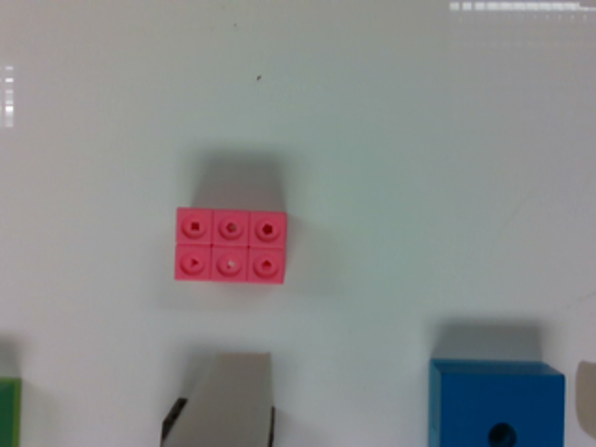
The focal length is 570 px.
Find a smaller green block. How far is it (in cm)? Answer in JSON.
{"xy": [10, 386], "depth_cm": 32.7}
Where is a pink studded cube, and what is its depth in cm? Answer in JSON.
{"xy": [267, 226], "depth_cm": 30.8}
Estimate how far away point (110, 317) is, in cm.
33.8
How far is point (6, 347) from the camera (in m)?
0.337
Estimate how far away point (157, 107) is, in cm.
33.8
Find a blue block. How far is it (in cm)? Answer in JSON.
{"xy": [488, 405], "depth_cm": 30.6}
